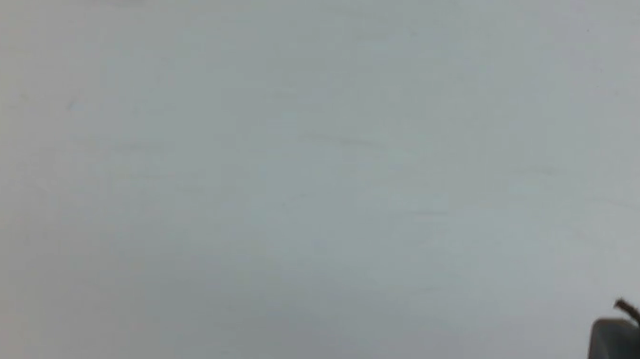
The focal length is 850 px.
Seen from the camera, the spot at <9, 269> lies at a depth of 9.1 in.
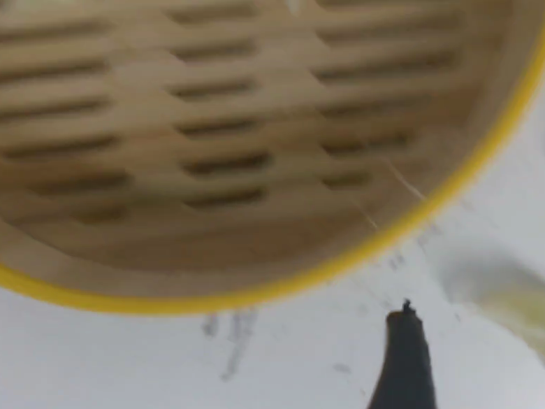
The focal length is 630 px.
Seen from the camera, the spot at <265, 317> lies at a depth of 10.2 in.
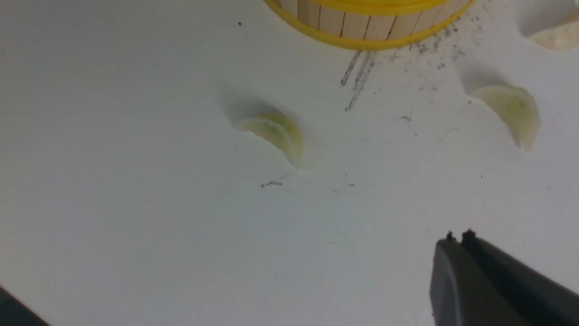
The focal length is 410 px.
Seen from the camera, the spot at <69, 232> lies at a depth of 12.8 in.
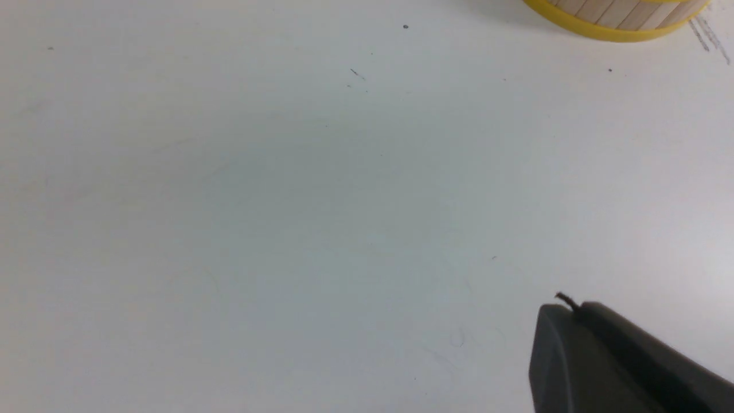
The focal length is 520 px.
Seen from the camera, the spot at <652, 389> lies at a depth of 3.4 in.
